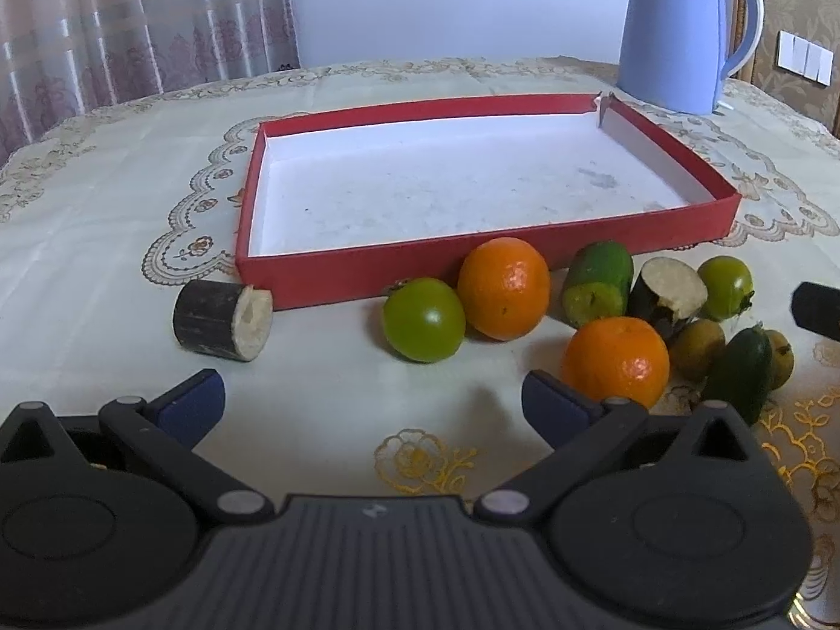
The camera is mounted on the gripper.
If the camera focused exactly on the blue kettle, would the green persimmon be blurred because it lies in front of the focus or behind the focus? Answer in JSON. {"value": "in front of the focus"}
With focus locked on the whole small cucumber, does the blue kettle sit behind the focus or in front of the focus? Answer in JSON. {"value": "behind the focus"}
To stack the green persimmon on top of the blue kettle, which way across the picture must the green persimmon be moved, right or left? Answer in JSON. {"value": "right"}
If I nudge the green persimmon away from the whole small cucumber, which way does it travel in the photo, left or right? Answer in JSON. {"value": "left"}
